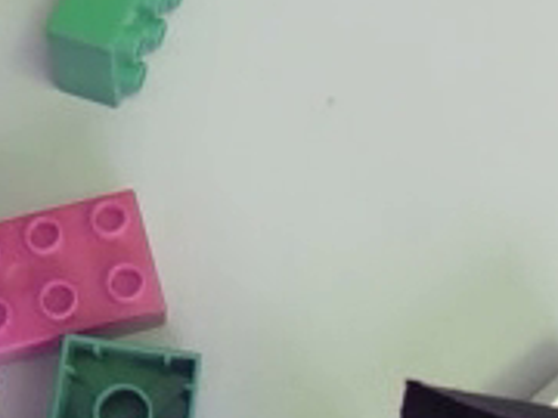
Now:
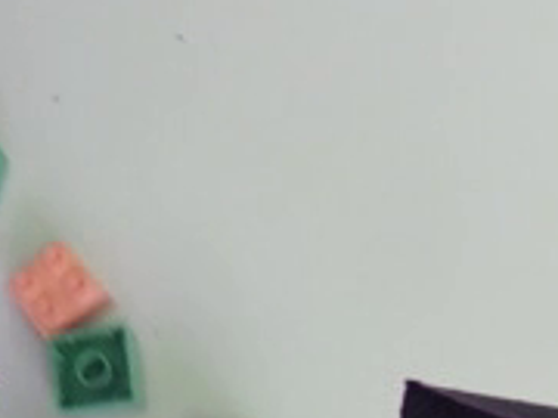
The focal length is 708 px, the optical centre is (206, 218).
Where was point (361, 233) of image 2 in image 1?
out of view
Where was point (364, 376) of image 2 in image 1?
out of view
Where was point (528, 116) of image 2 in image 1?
out of view
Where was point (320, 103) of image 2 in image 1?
out of view
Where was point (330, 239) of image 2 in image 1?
out of view
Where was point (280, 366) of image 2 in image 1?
out of view
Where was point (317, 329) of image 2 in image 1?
out of view
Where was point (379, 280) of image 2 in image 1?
out of view
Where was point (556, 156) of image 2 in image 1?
out of view
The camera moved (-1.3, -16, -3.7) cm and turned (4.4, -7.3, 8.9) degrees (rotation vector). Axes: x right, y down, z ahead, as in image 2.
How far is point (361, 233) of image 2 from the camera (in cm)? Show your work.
In image 1: out of view, so can't triangulate
Depth ≈ 29.5 cm
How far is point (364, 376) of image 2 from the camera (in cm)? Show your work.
In image 1: out of view, so can't triangulate
Depth ≈ 27.1 cm
